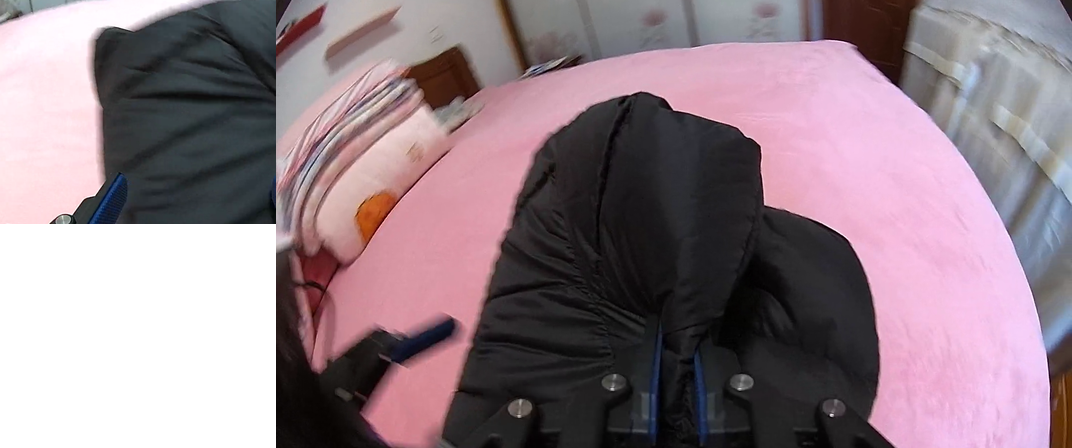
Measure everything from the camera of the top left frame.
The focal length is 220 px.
(1) How far does pixel 14,205 lie from the point of view of this shot? Give it in meters. Round it.
Solution: about 0.24 metres
(2) Pixel 25,214: less than 0.5 metres from camera? True or false?
Solution: true
(3) Camera-to-pixel 19,138 range? Give it in meters. Round it.
Solution: about 0.34 metres
